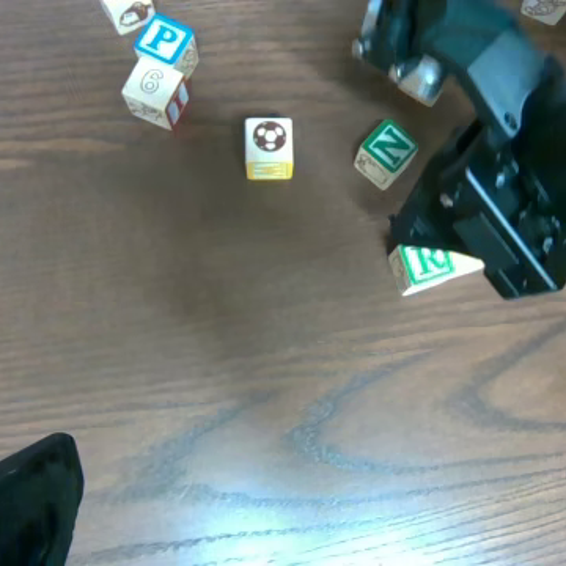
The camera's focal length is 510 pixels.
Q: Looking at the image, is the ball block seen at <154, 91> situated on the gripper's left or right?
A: Left.
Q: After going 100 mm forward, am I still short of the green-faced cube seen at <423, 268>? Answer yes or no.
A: Yes.
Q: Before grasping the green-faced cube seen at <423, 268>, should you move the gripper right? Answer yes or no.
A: Yes.
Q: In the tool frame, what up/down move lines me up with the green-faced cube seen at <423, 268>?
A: Down: 60 mm.
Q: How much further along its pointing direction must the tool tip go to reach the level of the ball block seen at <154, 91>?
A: 273 mm.
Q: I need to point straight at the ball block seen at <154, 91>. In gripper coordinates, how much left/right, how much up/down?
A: Left: 106 mm, then up: 39 mm.
